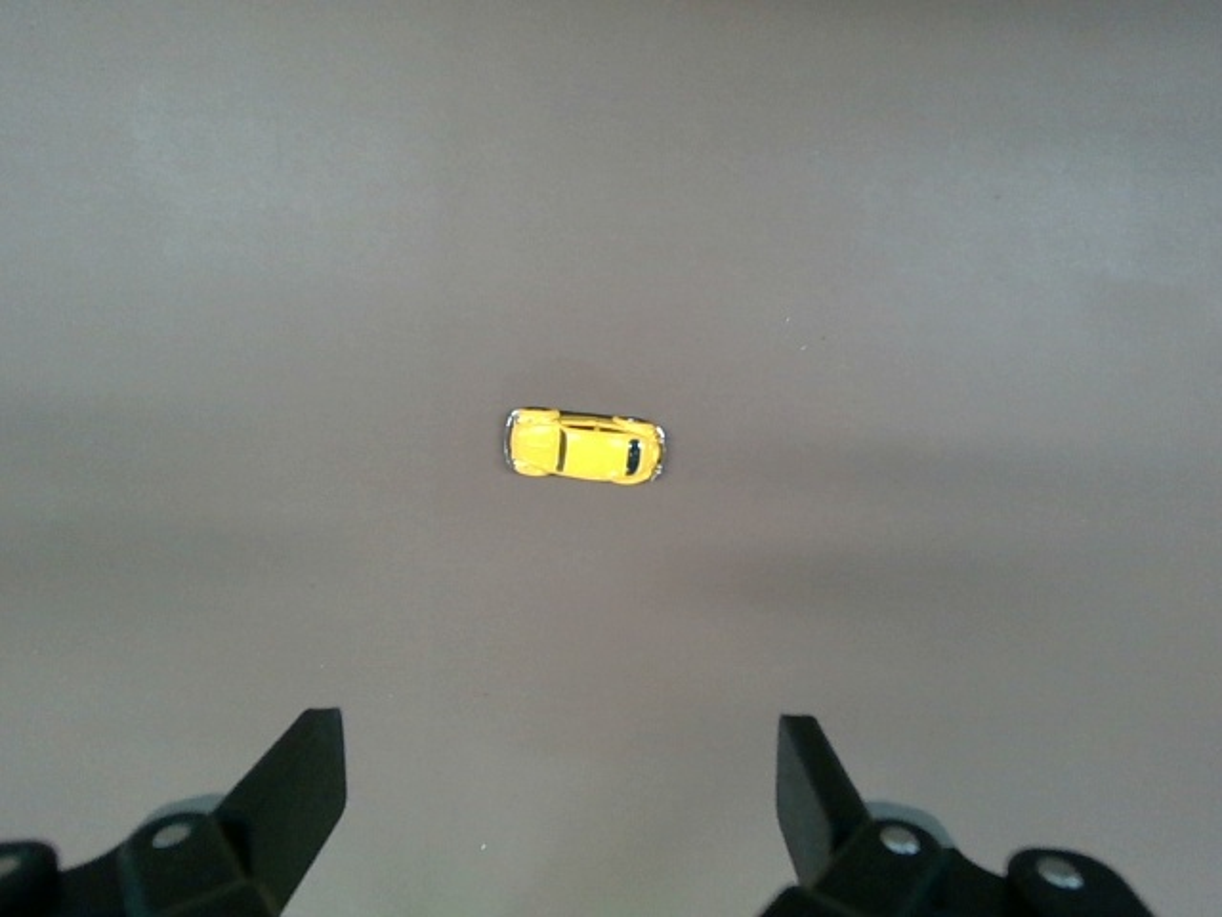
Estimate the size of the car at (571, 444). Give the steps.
Real span: about 11.1 cm
Edge pixels: (505, 439), (662, 453)
Span in pixels = sqrt((662 - 505)^2 + (453 - 439)^2) = 158 px
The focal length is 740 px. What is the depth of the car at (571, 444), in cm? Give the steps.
Depth = focal length * real span / span in pixels = 740 * 11.1 / 158 = 52.0 cm
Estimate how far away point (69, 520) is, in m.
0.537
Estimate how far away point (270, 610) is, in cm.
55.8
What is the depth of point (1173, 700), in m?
0.595
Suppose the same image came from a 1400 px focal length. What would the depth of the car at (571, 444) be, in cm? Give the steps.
Depth = focal length * real span / span in pixels = 1400 * 11.1 / 158 = 98.4 cm
